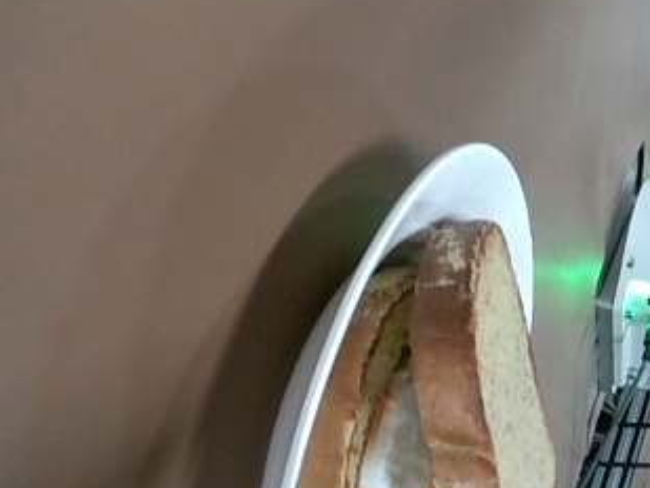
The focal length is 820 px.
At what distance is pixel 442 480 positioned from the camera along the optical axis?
9.14 inches

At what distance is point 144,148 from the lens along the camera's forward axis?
17.7 cm

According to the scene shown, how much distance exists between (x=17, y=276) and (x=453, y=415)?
0.416 ft

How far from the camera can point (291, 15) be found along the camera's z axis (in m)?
0.22

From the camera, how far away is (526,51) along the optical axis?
427mm

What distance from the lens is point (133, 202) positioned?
0.582ft

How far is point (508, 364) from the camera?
0.28 meters

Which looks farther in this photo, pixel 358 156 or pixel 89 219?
pixel 358 156

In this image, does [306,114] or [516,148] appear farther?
[516,148]

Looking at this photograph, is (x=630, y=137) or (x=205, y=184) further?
(x=630, y=137)

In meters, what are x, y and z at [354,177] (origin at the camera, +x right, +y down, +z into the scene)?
(0.009, -0.022, 0.272)

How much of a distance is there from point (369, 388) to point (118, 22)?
0.458ft

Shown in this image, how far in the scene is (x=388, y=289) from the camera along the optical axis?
0.879ft

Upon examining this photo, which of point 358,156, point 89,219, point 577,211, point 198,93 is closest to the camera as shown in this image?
point 89,219

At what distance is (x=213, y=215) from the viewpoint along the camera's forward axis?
205mm

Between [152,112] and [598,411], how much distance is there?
33.14 inches

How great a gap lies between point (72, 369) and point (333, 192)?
0.12 m

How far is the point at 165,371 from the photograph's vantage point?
0.648 feet

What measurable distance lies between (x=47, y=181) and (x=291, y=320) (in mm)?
112

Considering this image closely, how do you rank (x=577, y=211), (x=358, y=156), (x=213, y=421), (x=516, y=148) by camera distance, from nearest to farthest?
(x=213, y=421)
(x=358, y=156)
(x=516, y=148)
(x=577, y=211)

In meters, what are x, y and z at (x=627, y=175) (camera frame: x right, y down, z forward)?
(0.294, -0.067, 0.813)

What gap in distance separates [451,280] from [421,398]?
37 millimetres

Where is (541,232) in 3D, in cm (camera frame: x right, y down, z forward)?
(13.7, -0.7, 52.7)
